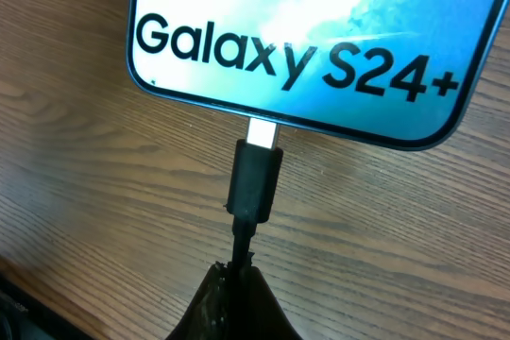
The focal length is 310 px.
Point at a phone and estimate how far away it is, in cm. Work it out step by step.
Pixel: (356, 70)
Edge pixels: (130, 75), (478, 75)
Size in the image = 478 - 130 = 348 px
Real size ≈ 7.3 cm
Depth = focal length * real size / size in the image = 310 * 7.3 / 348 = 6.5 cm
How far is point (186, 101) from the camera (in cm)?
7.3
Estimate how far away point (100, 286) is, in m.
0.303
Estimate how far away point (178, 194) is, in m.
0.278
